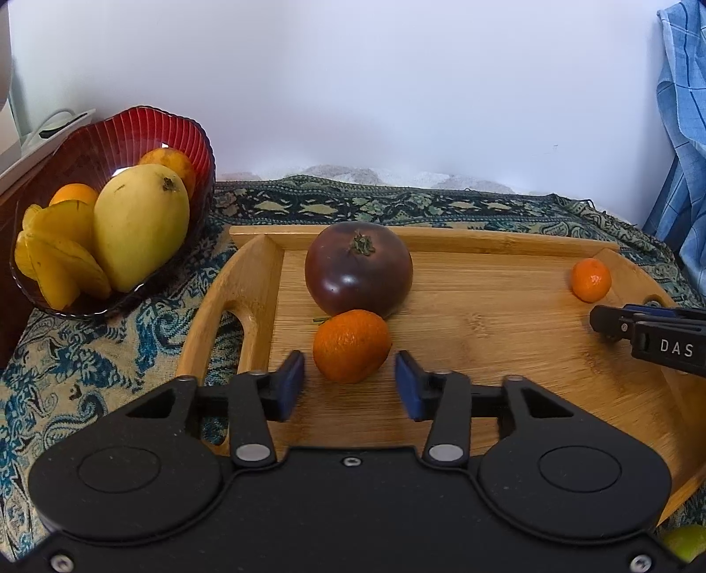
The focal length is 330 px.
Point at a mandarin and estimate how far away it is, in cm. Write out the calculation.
Position in the image: (351, 344)
Edges: (313, 359), (390, 335)
Size in the image = √((390 − 313)² + (359 − 335)²) = 81 px
True size ≈ 3.9 cm
Distance = focal length × true size / size in the image = 330 × 3.9 / 81 = 15.9 cm
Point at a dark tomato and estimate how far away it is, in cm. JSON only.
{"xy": [358, 270], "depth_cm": 17.9}
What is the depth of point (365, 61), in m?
0.340
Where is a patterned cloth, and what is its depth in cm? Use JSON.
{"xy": [110, 352], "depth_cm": 18.2}
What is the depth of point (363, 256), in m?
0.183
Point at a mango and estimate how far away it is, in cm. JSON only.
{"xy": [140, 226], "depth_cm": 18.1}
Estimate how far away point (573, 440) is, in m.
0.055
